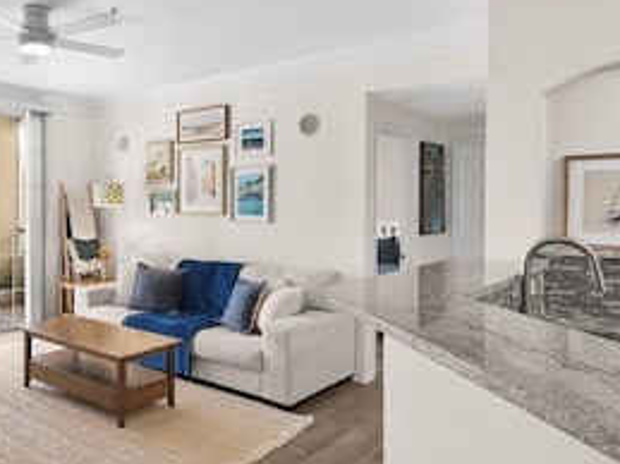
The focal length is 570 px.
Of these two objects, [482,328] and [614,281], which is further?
[614,281]

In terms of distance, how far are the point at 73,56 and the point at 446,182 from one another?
13.7 feet

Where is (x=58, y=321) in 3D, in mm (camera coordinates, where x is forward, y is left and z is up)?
(3955, 1898, -683)

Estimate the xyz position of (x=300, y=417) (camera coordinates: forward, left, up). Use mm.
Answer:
(3666, 122, -1133)

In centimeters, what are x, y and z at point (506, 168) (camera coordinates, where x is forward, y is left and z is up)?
(297, -82, 30)

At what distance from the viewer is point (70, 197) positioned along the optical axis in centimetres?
569

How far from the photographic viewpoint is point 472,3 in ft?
11.9

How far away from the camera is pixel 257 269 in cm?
474

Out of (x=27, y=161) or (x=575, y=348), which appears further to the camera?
(x=27, y=161)

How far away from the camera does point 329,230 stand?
468cm

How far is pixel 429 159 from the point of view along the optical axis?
628cm

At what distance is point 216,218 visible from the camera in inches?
205

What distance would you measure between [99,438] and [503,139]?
2.51 m

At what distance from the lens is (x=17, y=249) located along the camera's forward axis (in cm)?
535

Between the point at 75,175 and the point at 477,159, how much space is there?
438cm

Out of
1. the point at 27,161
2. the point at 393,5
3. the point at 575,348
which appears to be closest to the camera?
the point at 575,348

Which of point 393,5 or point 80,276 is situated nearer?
point 393,5

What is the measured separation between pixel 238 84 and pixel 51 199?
2.33m

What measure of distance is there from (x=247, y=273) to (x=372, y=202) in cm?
111

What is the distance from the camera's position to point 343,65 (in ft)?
14.9

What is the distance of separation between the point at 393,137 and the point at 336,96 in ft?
3.41

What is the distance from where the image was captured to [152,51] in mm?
4072

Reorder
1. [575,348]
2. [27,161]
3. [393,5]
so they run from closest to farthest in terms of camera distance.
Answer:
1. [575,348]
2. [393,5]
3. [27,161]
